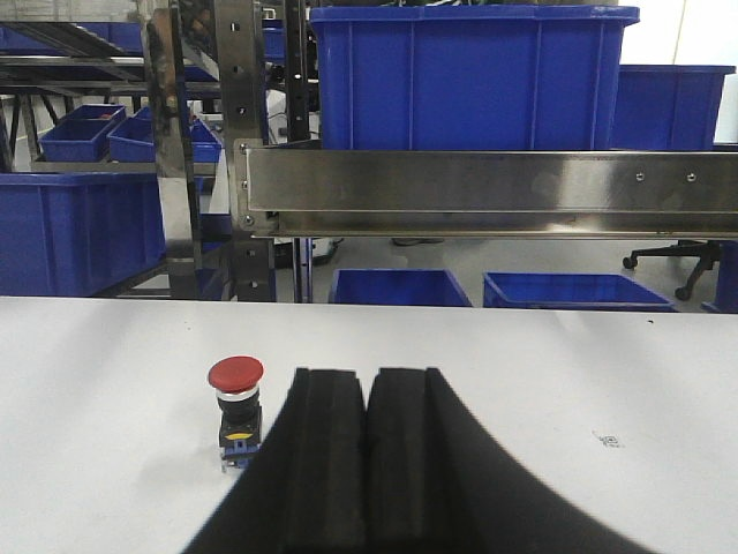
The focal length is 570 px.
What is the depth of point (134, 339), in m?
0.582
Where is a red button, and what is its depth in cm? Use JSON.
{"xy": [236, 374], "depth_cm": 39.3}
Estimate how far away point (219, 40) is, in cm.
69.0
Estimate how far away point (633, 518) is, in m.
0.369
